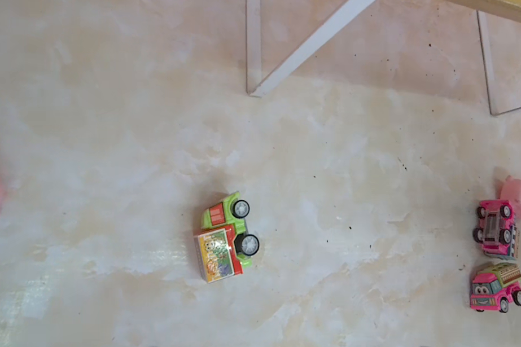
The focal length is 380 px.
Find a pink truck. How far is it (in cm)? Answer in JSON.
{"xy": [497, 282], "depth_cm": 34.3}
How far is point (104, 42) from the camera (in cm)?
25.8
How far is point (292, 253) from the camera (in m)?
0.289
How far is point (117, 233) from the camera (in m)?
0.240
